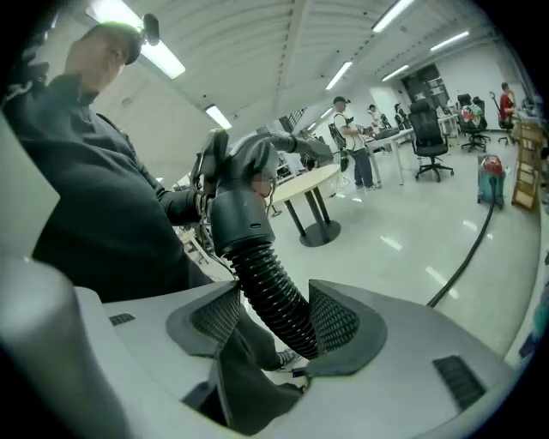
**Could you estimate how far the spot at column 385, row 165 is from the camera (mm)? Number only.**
2487

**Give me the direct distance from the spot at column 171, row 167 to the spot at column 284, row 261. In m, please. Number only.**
4.732

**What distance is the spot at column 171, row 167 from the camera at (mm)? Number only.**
3683

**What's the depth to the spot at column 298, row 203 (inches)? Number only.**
126.6

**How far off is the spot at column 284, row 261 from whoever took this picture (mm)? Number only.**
1580

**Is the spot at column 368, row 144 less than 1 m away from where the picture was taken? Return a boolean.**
False

